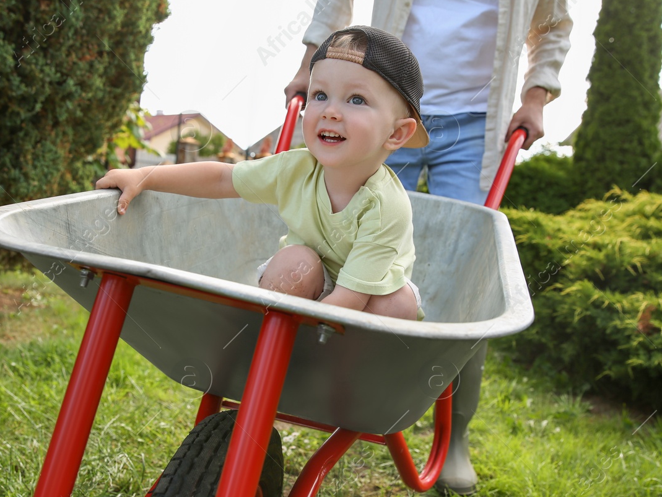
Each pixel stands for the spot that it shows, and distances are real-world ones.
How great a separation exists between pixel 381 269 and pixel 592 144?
6.15 metres

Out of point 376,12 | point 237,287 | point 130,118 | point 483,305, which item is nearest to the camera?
point 237,287

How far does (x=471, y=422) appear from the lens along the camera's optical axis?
2834mm

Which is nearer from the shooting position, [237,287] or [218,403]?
[237,287]

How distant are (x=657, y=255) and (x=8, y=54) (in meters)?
3.23

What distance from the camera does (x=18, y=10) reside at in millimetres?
2889

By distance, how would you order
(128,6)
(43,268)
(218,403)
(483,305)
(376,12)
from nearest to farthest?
(43,268) < (483,305) < (218,403) < (376,12) < (128,6)

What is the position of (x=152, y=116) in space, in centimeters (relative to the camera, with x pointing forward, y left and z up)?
(470, 125, 92)

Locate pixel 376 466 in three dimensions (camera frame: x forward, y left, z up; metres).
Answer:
(2.35, -0.16, -0.76)

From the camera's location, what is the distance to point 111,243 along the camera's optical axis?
1.38m

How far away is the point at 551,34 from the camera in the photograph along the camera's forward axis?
214cm

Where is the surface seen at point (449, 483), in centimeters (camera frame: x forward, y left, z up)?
(217, -38, -75)

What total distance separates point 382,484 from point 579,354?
1658 millimetres

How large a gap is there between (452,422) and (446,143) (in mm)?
892

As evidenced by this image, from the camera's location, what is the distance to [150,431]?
228 cm

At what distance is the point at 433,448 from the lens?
75.0 inches

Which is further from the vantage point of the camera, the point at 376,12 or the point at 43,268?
the point at 376,12

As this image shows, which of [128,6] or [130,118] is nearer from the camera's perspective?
[128,6]

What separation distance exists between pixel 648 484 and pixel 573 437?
1.32 feet

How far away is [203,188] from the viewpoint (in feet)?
4.63

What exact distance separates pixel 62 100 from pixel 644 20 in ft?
19.2

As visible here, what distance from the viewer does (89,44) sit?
3229mm

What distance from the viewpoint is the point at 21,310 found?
11.8 ft
